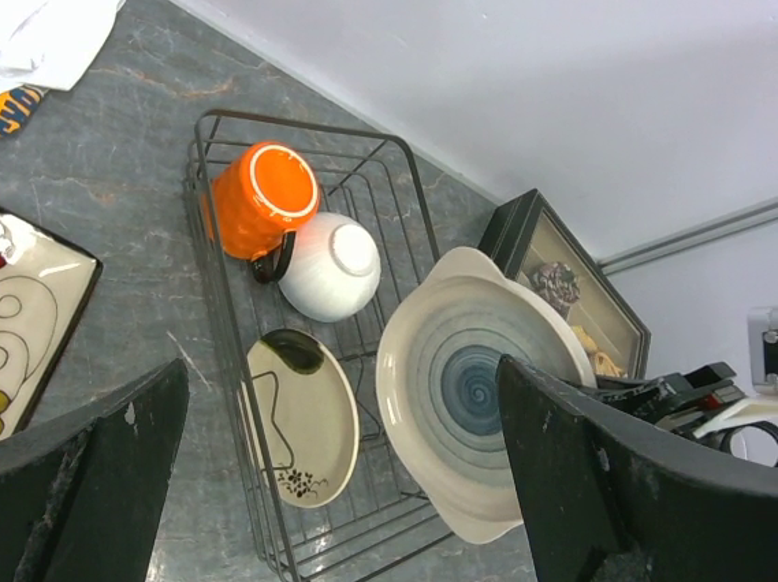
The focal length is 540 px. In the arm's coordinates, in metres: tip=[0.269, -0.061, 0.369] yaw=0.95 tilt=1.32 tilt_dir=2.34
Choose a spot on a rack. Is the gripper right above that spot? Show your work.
Rack: at (323, 549)
Where the gripper would land: (85, 469)
Offset right in the picture ≈ 0.227 m
Offset up in the picture ≈ -0.065 m
Picture right, in the arm's axes = (cos(yaw), sin(yaw)) = (cos(0.95), sin(0.95)) = (0.582, 0.813)
Picture up, in the arm's axes = (-sin(yaw), cos(yaw)) = (-0.813, 0.582)
Move = offset right · picture right + offset up · picture up = 0.227 · (0.582, 0.813) + (-0.065) · (-0.813, 0.582) = (0.185, 0.147) m
New position = tip + move = (0.269, -0.061) + (0.185, 0.147) = (0.454, 0.086) m
Length of the move = √(0.185² + 0.147²) = 0.236 m
Lined up (within 0.02 m)? 0.236 ≥ 0.02, so no
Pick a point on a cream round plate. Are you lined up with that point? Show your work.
Cream round plate: at (302, 388)
Where the gripper would land: (85, 469)
Offset right in the picture ≈ 0.147 m
Offset up in the picture ≈ 0.067 m
Picture right, in the arm's axes = (cos(yaw), sin(yaw)) = (cos(0.95), sin(0.95)) = (0.582, 0.813)
Picture up, in the arm's axes = (-sin(yaw), cos(yaw)) = (-0.813, 0.582)
Move = offset right · picture right + offset up · picture up = 0.147 · (0.582, 0.813) + 0.067 · (-0.813, 0.582) = (0.031, 0.159) m
New position = tip + move = (0.269, -0.061) + (0.031, 0.159) = (0.300, 0.098) m
Length of the move = √(0.031² + 0.159²) = 0.162 m
Lined up (within 0.02 m)? 0.162 ≥ 0.02, so no
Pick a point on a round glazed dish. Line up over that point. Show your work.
Round glazed dish: at (445, 340)
Where the gripper would land: (85, 469)
Offset right in the picture ≈ 0.204 m
Offset up in the picture ≈ 0.089 m
Picture right, in the arm's axes = (cos(yaw), sin(yaw)) = (cos(0.95), sin(0.95)) = (0.582, 0.813)
Picture up, in the arm's axes = (-sin(yaw), cos(yaw)) = (-0.813, 0.582)
Move = offset right · picture right + offset up · picture up = 0.204 · (0.582, 0.813) + 0.089 · (-0.813, 0.582) = (0.046, 0.218) m
New position = tip + move = (0.269, -0.061) + (0.046, 0.218) = (0.315, 0.157) m
Length of the move = √(0.046² + 0.218²) = 0.223 m
Lined up before moving (within 0.02 m)? 0.223 ≥ 0.02, so no
